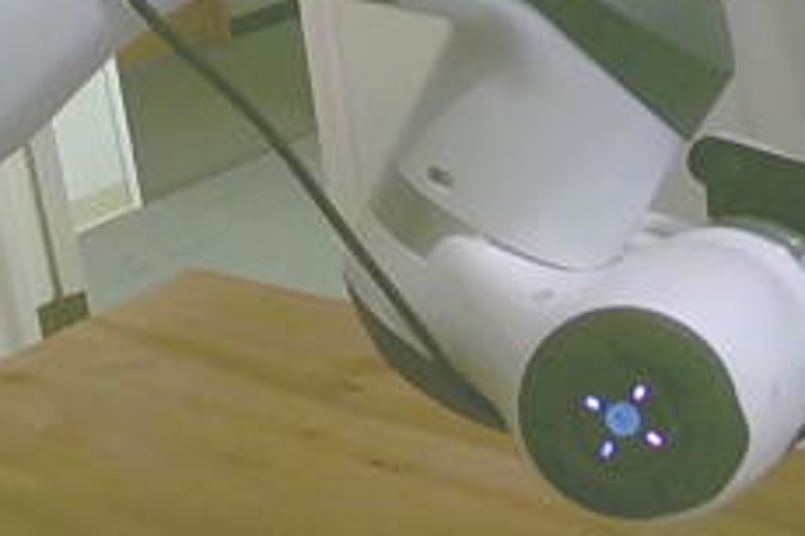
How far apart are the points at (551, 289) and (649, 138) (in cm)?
6.5
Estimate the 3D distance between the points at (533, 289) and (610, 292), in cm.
2.9
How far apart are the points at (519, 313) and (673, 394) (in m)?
0.056
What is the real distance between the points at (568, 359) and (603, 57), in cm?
10.0
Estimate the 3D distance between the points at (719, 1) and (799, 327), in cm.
11.6
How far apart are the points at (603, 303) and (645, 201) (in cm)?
7.3
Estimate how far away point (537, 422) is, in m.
0.429
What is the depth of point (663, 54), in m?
0.452
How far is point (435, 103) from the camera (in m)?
0.487
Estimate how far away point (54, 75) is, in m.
0.399
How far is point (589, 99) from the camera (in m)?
0.456
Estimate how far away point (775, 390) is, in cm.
42.6
